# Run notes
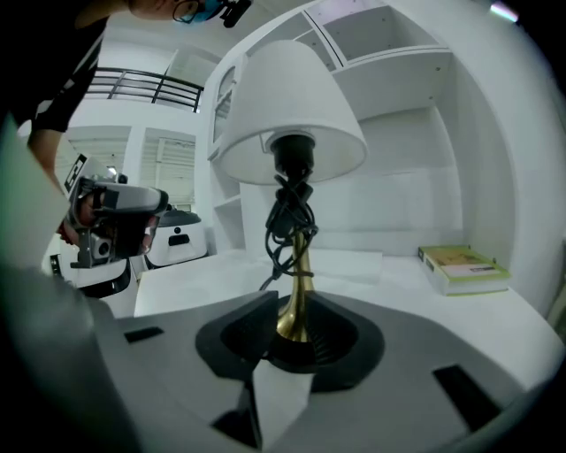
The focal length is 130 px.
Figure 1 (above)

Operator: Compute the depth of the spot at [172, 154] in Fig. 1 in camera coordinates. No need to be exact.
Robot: Approximately 2063 millimeters.
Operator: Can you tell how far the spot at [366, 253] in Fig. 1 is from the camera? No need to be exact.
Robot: Approximately 402 millimeters.
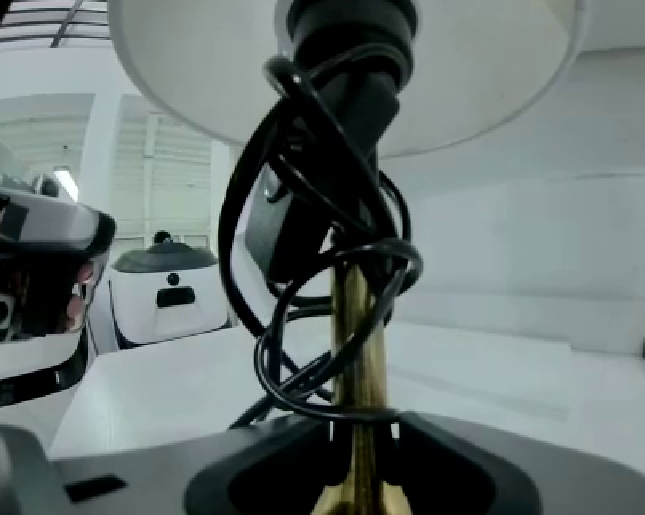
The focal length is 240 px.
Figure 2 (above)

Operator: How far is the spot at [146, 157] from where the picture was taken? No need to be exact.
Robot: Approximately 2576 millimeters.
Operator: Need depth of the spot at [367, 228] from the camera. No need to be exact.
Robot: Approximately 97 millimeters.
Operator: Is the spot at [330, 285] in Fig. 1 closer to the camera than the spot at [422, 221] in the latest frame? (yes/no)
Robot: Yes.
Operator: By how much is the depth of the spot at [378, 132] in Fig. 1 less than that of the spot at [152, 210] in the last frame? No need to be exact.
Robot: 3338 millimeters.
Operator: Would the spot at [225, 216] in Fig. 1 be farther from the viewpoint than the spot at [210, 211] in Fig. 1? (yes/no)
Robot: No.
